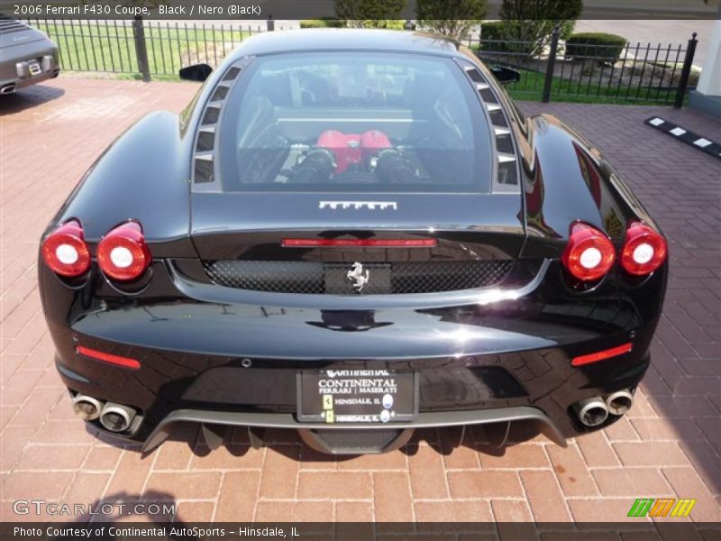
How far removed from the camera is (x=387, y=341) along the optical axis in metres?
1.94

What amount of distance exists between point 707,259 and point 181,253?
155 inches

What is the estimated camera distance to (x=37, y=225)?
470 cm

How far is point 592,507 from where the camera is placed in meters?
2.35

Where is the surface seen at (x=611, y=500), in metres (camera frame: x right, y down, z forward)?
(0.97, 0.89, 2.38)

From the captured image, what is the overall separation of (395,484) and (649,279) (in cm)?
123

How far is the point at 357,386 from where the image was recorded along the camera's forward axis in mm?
2010

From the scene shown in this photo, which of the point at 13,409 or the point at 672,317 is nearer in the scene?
the point at 13,409

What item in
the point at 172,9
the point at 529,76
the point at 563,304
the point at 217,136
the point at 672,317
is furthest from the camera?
the point at 172,9

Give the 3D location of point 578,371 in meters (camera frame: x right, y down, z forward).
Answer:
(0.74, 0.35, 2.10)

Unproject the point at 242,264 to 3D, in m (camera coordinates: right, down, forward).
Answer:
(-0.38, -0.02, 2.00)

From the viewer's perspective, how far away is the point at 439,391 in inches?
80.0

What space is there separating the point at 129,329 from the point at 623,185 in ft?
6.47

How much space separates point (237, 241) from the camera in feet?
6.29

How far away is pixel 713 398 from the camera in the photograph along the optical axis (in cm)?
296

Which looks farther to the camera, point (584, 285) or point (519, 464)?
point (519, 464)

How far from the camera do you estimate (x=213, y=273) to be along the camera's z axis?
2.00 m

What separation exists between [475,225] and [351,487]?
1.17m

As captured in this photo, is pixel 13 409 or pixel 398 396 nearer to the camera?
pixel 398 396

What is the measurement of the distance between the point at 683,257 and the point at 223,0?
1057 inches

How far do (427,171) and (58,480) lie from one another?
188 centimetres

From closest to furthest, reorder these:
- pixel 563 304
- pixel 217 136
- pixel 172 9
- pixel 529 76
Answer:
pixel 563 304, pixel 217 136, pixel 529 76, pixel 172 9

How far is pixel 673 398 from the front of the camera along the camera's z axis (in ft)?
9.72
